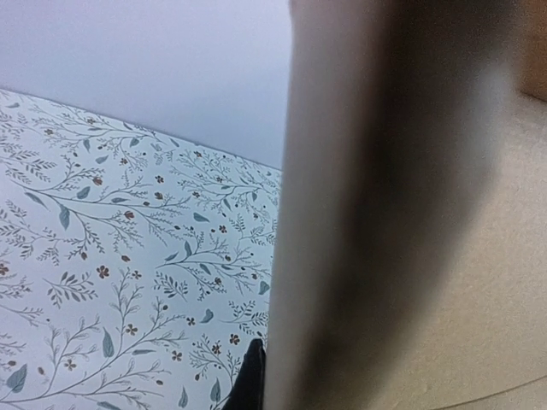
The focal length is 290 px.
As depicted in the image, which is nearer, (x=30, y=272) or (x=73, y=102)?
(x=30, y=272)

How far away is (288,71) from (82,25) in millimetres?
409

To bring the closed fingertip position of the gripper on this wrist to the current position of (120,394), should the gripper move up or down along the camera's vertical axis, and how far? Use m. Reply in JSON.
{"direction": "down", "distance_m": 0.149}

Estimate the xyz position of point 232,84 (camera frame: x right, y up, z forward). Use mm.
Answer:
(-76, 233, 552)

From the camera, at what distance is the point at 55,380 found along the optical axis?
19.3cm

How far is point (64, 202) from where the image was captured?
327mm

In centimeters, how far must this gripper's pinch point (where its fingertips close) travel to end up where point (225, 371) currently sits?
29.6

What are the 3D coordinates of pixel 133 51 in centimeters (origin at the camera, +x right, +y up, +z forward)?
(-23.4, 25.5, 41.6)

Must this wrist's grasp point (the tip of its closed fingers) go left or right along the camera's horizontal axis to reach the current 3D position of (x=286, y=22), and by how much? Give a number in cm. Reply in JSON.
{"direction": "right", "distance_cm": 3.0}

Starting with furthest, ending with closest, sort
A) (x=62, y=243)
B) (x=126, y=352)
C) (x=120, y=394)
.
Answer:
(x=62, y=243), (x=126, y=352), (x=120, y=394)

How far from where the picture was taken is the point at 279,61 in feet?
1.787

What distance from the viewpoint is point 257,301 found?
45.1 cm

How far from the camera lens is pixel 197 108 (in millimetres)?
566

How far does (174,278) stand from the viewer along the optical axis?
0.379 meters

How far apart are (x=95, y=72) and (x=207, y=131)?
276 millimetres

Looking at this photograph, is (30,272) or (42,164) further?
(42,164)

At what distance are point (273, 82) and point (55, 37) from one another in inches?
17.07

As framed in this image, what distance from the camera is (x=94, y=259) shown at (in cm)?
31.3

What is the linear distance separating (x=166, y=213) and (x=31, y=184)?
216 millimetres

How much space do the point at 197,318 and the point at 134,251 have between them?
123mm

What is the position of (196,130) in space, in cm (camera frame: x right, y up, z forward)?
(-16.2, 15.4, 60.8)

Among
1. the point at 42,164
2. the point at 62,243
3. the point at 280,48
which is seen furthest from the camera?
the point at 280,48

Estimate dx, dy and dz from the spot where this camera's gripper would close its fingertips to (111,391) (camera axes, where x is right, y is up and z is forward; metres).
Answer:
(-0.165, -0.144, 0.133)

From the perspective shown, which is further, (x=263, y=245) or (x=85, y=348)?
(x=263, y=245)

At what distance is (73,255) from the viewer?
0.967ft

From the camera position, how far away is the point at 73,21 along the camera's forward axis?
327 mm

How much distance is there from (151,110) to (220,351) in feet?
1.480
